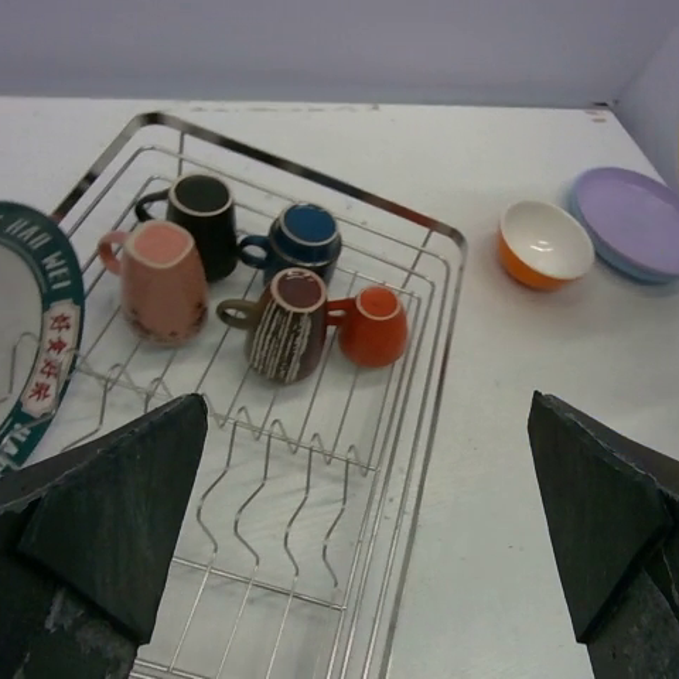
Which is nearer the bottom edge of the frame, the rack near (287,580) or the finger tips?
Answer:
the rack near (287,580)
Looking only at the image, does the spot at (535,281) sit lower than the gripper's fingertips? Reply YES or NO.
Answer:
NO
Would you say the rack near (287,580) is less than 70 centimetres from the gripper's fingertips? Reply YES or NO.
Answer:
YES
